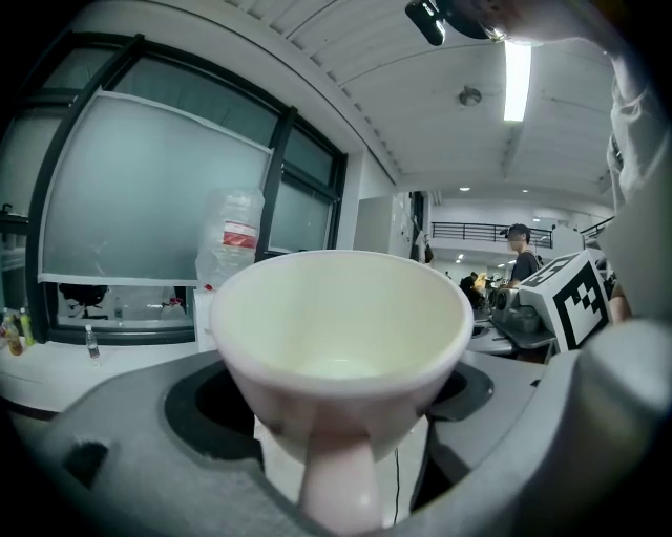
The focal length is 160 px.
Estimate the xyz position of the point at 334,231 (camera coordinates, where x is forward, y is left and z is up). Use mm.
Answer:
(1832, 21, 436)

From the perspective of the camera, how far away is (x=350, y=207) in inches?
69.51

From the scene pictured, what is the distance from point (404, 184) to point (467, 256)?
514.2 cm

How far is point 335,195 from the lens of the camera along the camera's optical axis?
5.776 ft

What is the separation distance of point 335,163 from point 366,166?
42.6 centimetres

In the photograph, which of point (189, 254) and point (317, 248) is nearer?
point (189, 254)

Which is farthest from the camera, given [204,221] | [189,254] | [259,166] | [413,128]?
[413,128]

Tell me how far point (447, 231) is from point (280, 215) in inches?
268.21

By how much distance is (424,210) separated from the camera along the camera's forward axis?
5.435 m

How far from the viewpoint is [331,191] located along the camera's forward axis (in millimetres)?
1710

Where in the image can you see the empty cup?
(342, 342)

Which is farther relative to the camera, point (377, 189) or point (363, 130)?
point (377, 189)

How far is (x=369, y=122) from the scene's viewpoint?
1523mm

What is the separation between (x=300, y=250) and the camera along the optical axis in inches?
62.50

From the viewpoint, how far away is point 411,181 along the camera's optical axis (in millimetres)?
2409

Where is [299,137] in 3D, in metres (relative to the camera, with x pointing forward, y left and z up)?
(1.442, 0.402, 1.445)

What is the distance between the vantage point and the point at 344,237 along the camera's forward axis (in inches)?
69.83

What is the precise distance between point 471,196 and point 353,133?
20.472 ft
